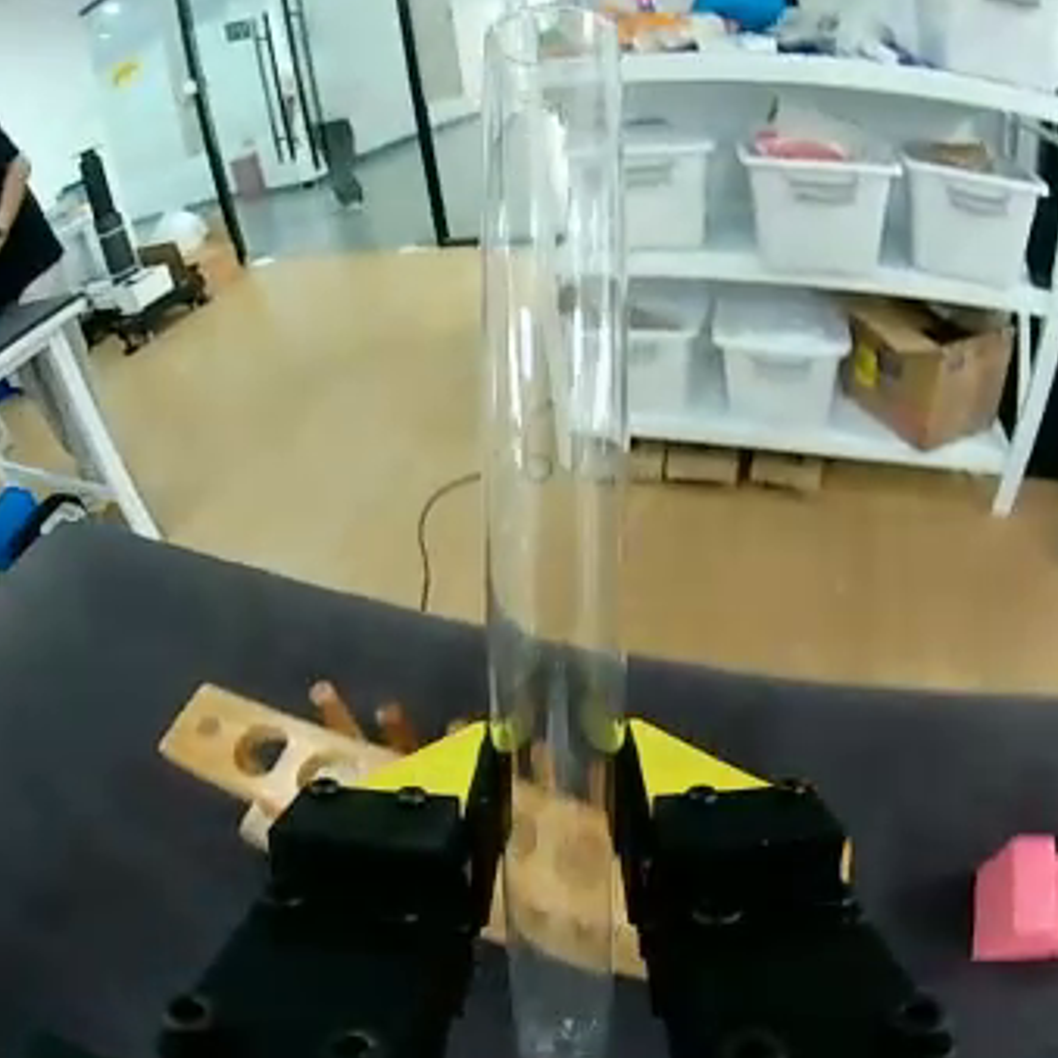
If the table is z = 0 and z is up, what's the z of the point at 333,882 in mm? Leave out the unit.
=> 199
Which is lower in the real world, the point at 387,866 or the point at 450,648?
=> point at 450,648
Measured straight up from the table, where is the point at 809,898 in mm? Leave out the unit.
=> 191
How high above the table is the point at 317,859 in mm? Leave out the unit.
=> 201
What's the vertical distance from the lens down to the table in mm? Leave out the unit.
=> 273
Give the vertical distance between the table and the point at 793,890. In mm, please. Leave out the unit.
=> 192
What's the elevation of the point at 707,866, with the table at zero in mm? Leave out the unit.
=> 197
